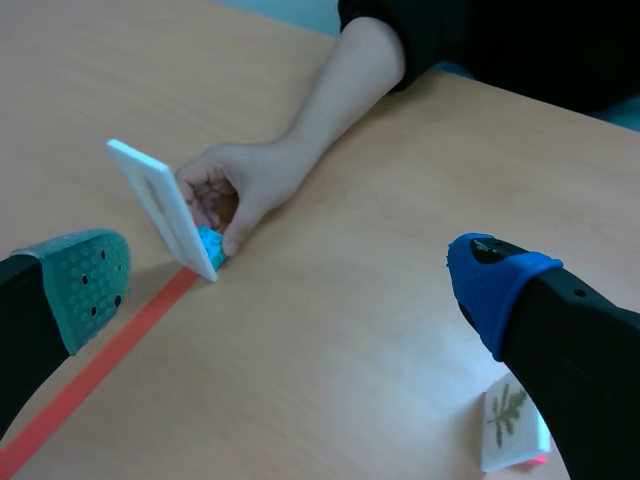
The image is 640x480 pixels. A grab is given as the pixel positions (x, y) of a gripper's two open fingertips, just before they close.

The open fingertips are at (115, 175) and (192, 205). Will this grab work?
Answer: Yes

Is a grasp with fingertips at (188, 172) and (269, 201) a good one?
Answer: No

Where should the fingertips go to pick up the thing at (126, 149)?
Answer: [[111, 167], [205, 206]]

